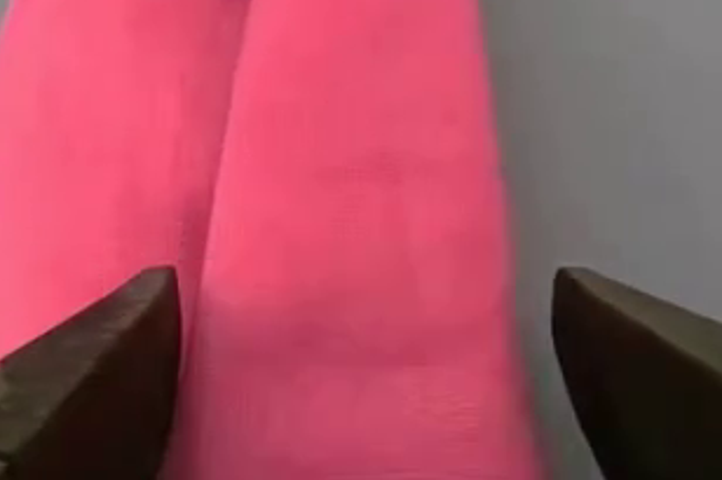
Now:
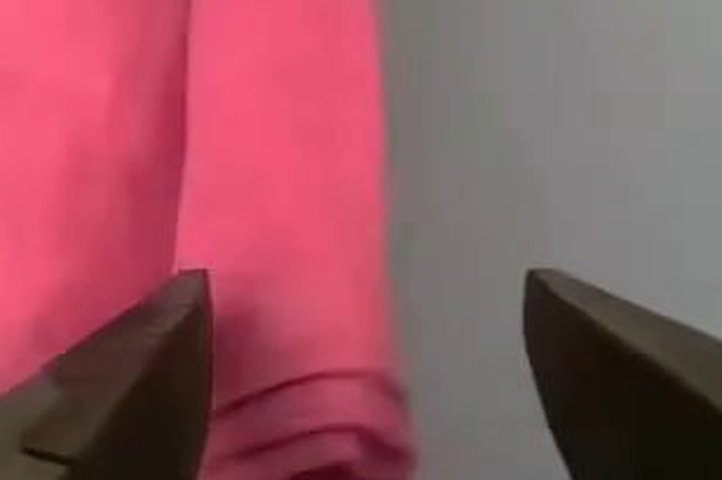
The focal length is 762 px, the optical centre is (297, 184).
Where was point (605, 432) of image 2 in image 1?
on the gripper
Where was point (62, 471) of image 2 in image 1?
on the gripper
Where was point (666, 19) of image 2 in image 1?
out of view
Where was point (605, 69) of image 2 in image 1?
out of view
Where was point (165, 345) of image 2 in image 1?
on the gripper
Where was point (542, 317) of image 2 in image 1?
on the gripper
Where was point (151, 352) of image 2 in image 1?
on the gripper
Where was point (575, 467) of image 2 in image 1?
on the gripper
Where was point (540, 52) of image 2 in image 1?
out of view
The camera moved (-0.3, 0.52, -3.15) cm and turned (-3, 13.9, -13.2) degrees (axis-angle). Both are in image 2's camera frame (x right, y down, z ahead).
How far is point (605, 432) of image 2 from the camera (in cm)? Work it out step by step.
Same point in image 1: it moves with the camera, so can't triangulate
Estimated depth: about 8.3 cm
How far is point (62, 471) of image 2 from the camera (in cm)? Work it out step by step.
Same point in image 1: it moves with the camera, so can't triangulate
Estimated depth: about 5.7 cm
